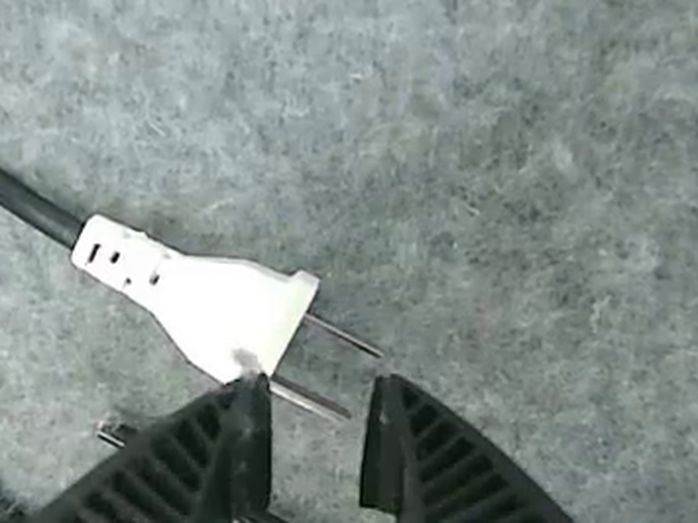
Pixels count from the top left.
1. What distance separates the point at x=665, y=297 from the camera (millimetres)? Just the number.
163
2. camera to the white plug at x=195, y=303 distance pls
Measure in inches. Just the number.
5.7
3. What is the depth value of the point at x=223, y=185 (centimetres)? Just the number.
15.5
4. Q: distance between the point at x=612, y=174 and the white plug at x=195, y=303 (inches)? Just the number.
3.0
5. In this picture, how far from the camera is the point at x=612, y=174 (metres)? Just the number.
0.159
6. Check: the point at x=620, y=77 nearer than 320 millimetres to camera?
Yes
